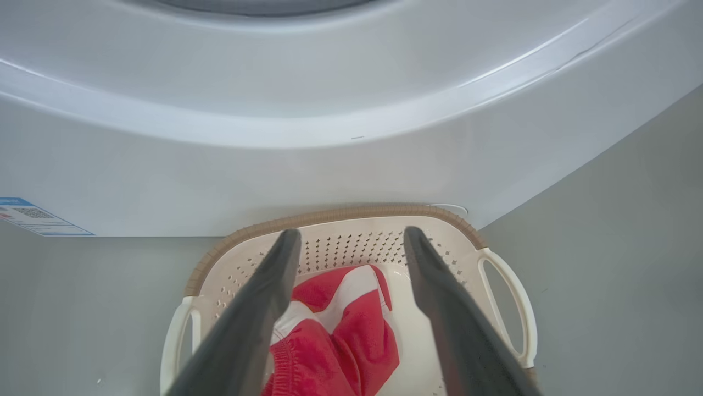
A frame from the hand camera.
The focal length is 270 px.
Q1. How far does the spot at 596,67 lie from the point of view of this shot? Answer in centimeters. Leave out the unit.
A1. 16.0

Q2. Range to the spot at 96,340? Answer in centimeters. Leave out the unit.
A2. 30.2

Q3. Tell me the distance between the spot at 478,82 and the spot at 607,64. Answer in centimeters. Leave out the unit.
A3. 8.1

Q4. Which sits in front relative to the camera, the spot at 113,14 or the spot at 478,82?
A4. spot at 113,14

